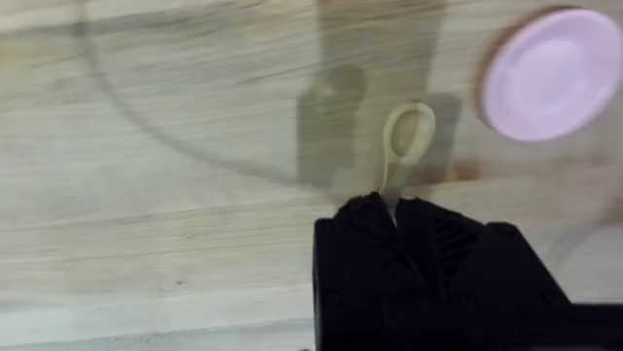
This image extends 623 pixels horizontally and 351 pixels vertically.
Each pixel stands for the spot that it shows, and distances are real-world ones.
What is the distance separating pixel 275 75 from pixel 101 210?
0.174 m

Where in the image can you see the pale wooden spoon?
(409, 132)

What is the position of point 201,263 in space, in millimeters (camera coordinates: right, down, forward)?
(-92, 73, 305)

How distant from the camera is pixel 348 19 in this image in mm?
206

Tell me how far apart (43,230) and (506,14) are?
0.364 meters

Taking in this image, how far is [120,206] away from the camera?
0.274m

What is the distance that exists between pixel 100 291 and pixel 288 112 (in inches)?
9.55

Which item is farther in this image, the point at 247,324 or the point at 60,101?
the point at 247,324

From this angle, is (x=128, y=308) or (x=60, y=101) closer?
(x=60, y=101)

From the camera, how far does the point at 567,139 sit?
24.8 centimetres

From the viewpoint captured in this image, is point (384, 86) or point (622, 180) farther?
point (622, 180)

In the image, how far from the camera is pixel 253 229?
0.287m

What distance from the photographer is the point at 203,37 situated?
211 mm

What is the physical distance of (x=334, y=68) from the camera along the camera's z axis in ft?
0.724

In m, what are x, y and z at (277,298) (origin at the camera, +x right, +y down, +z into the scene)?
(-0.028, 0.111, 0.328)

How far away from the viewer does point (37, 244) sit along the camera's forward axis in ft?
0.959

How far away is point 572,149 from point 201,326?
1.141ft

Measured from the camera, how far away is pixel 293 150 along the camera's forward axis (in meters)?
0.250

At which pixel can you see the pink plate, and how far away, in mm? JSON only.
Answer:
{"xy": [555, 73], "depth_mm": 218}
